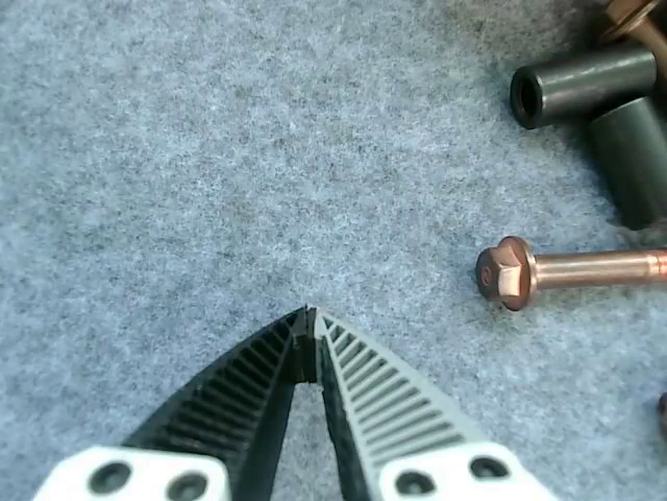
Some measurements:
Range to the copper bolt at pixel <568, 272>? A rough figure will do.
5 inches
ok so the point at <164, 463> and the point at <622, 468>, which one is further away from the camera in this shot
the point at <622, 468>
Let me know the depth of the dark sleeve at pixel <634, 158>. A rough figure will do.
5 inches
